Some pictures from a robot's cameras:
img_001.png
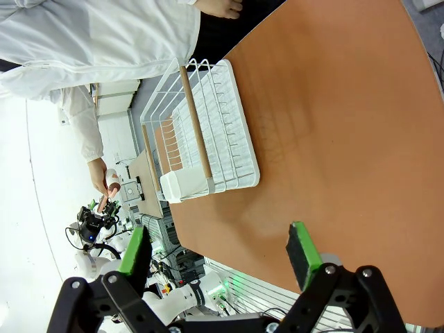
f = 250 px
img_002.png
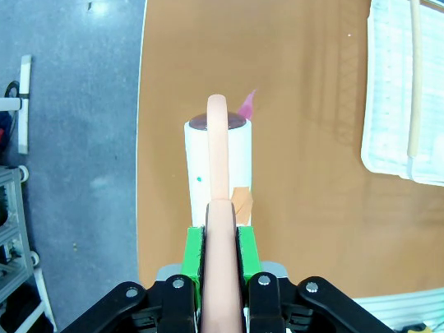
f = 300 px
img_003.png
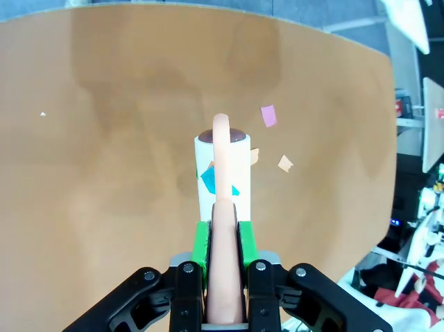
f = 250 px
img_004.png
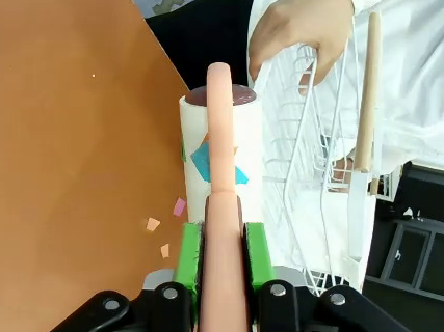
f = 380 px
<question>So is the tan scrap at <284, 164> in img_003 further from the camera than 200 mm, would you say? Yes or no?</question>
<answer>Yes</answer>
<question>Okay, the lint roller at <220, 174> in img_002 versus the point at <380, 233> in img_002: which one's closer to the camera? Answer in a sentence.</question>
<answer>In the depth comparison of the lint roller at <220, 174> in img_002 and the point at <380, 233> in img_002, the closer one is the lint roller at <220, 174> in img_002.</answer>
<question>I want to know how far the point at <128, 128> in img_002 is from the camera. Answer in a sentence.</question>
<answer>The point at <128, 128> in img_002 is at a depth of 1239 mm.</answer>
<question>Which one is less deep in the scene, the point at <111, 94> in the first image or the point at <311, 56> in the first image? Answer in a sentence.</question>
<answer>From the camera's viewpoint, the closer of the point at <111, 94> in the first image and the point at <311, 56> in the first image is the point at <311, 56> in the first image.</answer>
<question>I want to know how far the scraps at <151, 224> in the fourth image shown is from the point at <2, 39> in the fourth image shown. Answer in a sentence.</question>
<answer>The straight-line distance between the scraps at <151, 224> in the fourth image shown and the point at <2, 39> in the fourth image shown is 373 mm.</answer>
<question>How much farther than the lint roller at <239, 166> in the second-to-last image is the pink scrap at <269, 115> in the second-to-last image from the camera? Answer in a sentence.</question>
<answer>The extra depth of the pink scrap at <269, 115> in the second-to-last image over the lint roller at <239, 166> in the second-to-last image is 169 mm.</answer>
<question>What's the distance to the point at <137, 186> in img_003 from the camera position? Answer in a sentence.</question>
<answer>The point at <137, 186> in img_003 lies at roughly 268 mm from the camera.</answer>
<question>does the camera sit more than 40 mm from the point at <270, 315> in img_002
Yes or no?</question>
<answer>Yes</answer>
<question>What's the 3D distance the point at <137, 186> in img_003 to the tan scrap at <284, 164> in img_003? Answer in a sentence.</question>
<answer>A straight line from the point at <137, 186> in img_003 to the tan scrap at <284, 164> in img_003 would be 227 mm long.</answer>
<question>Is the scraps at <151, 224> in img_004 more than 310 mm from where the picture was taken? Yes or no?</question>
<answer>Yes</answer>
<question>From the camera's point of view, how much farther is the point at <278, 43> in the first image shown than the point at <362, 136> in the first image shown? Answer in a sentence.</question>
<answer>The point at <278, 43> in the first image shown is more remote from the camera than the point at <362, 136> in the first image shown by 112 mm.</answer>
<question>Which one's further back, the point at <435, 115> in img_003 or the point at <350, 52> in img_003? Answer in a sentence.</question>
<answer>Of the pair the point at <435, 115> in img_003 and the point at <350, 52> in img_003, the one farther out is the point at <435, 115> in img_003.</answer>
